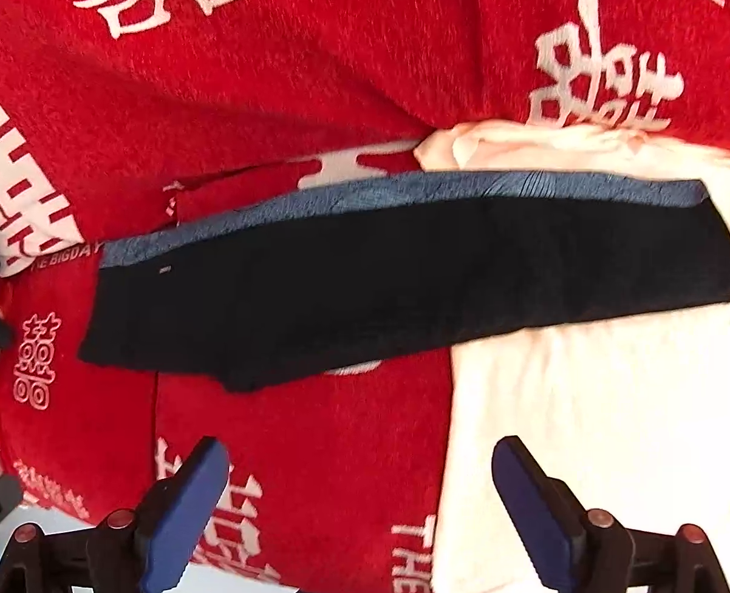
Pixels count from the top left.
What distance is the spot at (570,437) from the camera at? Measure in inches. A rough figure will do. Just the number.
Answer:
11
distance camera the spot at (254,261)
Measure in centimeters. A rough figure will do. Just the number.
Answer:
39
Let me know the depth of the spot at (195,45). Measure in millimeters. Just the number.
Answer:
252
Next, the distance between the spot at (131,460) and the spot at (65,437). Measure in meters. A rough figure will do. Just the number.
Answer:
0.16
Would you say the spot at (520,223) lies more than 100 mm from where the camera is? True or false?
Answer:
true
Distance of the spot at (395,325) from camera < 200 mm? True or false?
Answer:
false
